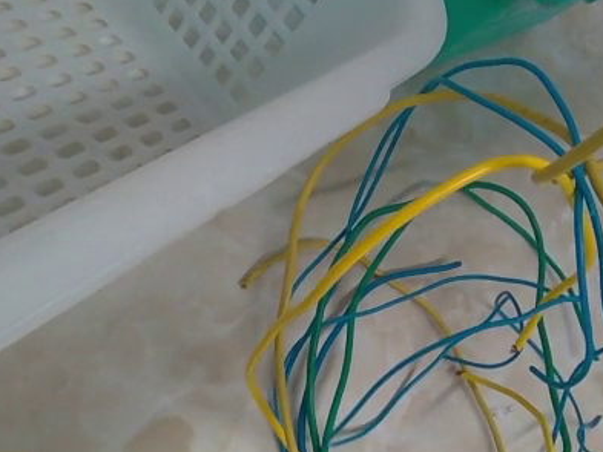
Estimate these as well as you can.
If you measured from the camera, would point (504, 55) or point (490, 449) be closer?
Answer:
Of point (504, 55) and point (490, 449), nearest the camera position is point (490, 449).
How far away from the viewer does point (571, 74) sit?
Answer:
In camera coordinates, point (571, 74) has a depth of 45.3 cm.
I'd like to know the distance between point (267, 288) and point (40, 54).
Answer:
Measured in 3D, the distance from point (267, 288) to point (40, 54) is 13.0 cm.
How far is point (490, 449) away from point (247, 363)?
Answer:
The distance from point (490, 449) to point (247, 363) is 11.9 cm.
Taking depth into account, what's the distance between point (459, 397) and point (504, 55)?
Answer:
The direct distance between point (459, 397) and point (504, 55) works out to 26.0 cm.
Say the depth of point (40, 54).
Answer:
In camera coordinates, point (40, 54) has a depth of 24.9 cm.
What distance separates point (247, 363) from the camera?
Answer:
Seen from the camera, point (247, 363) lies at a depth of 22.8 cm.
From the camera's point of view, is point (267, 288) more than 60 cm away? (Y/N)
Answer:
N
